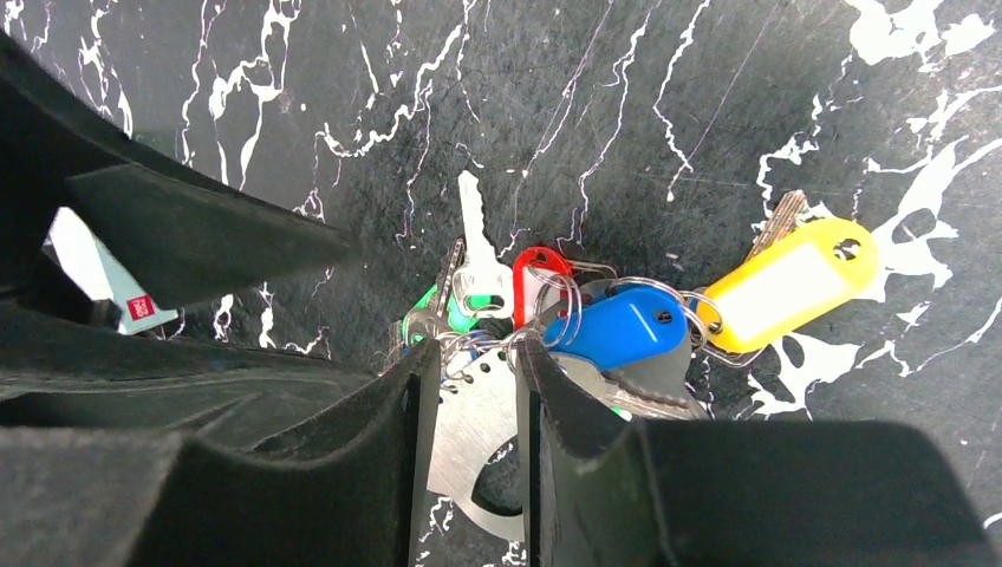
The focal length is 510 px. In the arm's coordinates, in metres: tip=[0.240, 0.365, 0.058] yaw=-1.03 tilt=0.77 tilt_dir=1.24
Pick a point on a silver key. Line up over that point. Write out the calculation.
Silver key: at (481, 278)
Going straight down, the gripper lands at: (535, 310)
Error right in the image ≈ -0.021 m
Error up in the image ≈ 0.009 m
Image right, in the arm's axes = (cos(yaw), sin(yaw)) = (cos(-1.03), sin(-1.03)) = (0.515, -0.857)
Image up, in the arm's axes = (-sin(yaw), cos(yaw)) = (0.857, 0.515)
Move = error right * image right + error up * image up = -0.021 * (0.515, -0.857) + 0.009 * (0.857, 0.515) = (-0.003, 0.023) m
Target = tip + move = (0.240, 0.365) + (-0.003, 0.023) = (0.237, 0.388) m
Distance to move = sqrt((-0.003)^2 + 0.023^2) = 0.023 m
Already lined up (within 0.02 m)? 0.023 >= 0.02, so no
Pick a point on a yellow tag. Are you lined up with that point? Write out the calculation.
Yellow tag: at (815, 268)
Going straight down, the gripper lands at: (535, 310)
Error right in the image ≈ 0.081 m
Error up in the image ≈ 0.027 m
Image right, in the arm's axes = (cos(yaw), sin(yaw)) = (cos(-1.03), sin(-1.03)) = (0.515, -0.857)
Image up, in the arm's axes = (-sin(yaw), cos(yaw)) = (0.857, 0.515)
Move = error right * image right + error up * image up = 0.081 * (0.515, -0.857) + 0.027 * (0.857, 0.515) = (0.065, -0.056) m
Target = tip + move = (0.240, 0.365) + (0.065, -0.056) = (0.305, 0.309) m
Distance to move = sqrt(0.065^2 + (-0.056)^2) = 0.086 m
Lined up (within 0.02 m)? 0.086 >= 0.02, so no
